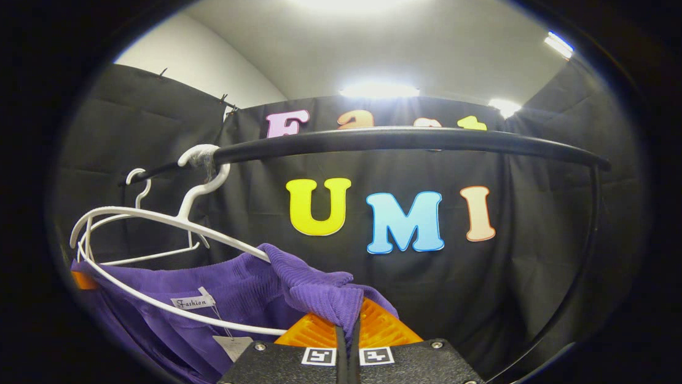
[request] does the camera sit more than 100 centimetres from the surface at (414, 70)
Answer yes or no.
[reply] yes
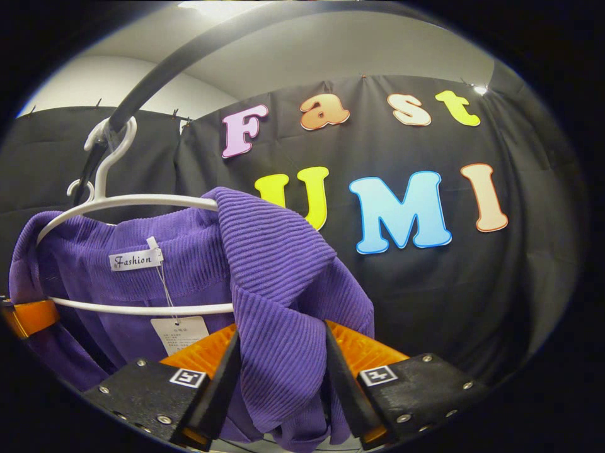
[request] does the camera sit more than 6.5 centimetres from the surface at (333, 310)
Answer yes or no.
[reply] yes
